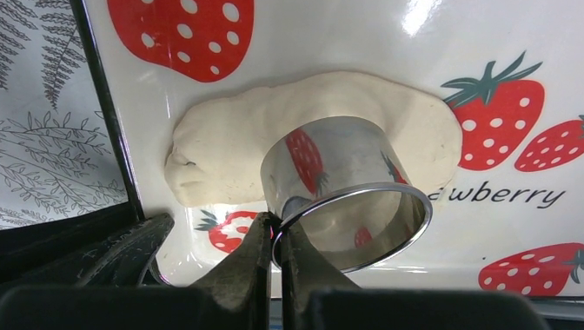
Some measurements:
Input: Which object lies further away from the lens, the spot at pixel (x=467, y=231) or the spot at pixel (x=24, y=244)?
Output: the spot at pixel (x=467, y=231)
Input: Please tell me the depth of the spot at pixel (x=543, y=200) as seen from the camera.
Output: ~21.7 centimeters
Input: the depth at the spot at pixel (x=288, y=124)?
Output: ~15.9 centimeters
